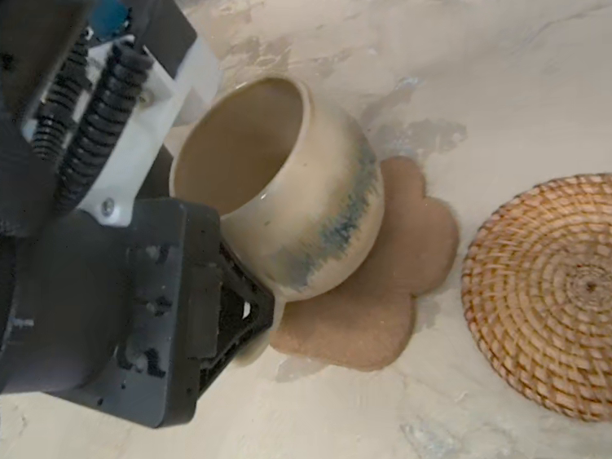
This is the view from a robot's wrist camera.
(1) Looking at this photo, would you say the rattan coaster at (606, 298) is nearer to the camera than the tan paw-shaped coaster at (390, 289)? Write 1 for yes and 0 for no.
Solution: 1
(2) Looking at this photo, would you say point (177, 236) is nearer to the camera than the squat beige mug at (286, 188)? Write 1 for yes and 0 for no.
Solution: 1
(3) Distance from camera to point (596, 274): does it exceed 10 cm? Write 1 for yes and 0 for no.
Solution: 1
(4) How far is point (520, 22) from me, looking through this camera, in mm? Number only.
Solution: 350
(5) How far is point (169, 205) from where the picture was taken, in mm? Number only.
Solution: 171
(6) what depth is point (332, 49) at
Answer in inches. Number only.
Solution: 16.7
